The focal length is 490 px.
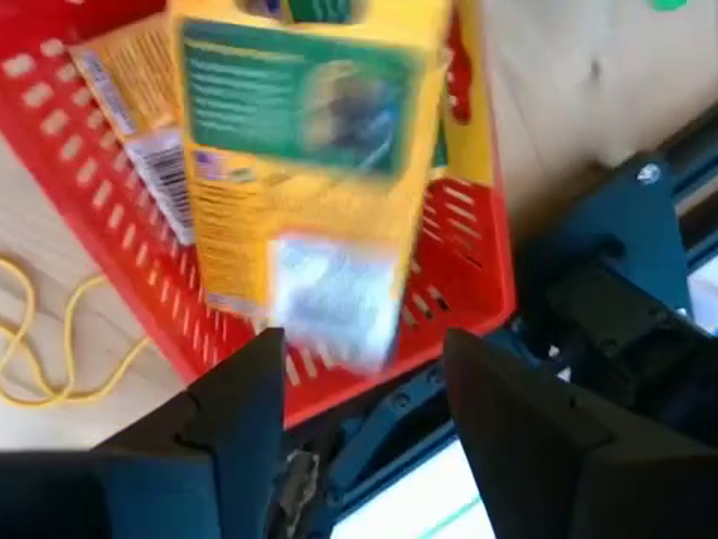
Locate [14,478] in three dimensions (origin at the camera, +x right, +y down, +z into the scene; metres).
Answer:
(-0.024, 0.015, 0.032)

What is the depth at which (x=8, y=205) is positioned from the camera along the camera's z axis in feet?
0.51

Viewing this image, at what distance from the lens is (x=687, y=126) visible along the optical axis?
0.24 meters

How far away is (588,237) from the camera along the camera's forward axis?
0.726 feet

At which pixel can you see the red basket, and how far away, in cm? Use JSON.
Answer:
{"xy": [87, 225], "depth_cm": 11.5}

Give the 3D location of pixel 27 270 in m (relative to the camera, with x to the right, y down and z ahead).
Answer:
(-0.121, 0.000, 0.169)

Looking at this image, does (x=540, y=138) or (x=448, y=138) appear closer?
(x=448, y=138)

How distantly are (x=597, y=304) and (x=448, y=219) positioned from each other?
0.07m

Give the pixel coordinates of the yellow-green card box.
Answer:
[304, 165]

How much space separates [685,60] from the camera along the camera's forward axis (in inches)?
8.87

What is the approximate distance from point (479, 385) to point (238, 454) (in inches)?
1.80

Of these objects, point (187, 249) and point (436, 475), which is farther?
point (436, 475)

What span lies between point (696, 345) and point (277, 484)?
18.3 centimetres

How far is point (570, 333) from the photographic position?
209 mm

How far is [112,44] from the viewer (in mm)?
128

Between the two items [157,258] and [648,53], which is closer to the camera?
[157,258]

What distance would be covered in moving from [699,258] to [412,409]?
0.17 meters

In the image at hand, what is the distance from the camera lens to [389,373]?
0.589 ft

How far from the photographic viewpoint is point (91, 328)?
18.9 cm
